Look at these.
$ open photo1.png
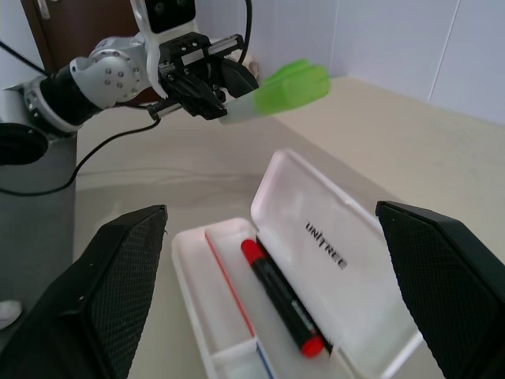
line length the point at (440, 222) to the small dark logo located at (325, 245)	17.8 centimeters
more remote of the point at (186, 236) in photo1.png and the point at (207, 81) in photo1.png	The point at (186, 236) in photo1.png
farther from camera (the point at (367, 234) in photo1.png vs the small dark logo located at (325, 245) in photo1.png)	The small dark logo located at (325, 245) in photo1.png
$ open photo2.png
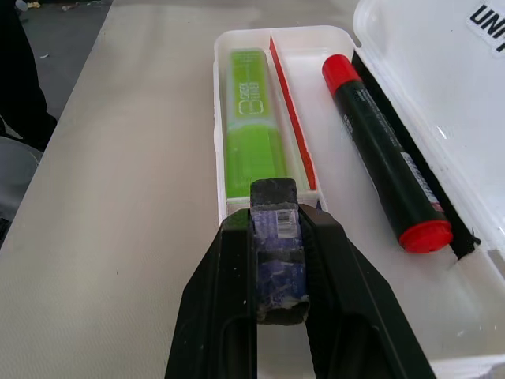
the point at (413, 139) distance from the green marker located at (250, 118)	7.4 centimeters
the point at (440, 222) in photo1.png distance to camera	7.4 centimeters
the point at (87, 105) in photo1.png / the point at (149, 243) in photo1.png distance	30.6 centimeters
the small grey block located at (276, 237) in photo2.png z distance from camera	8.3 centimeters
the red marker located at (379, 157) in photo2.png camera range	13.3 centimeters
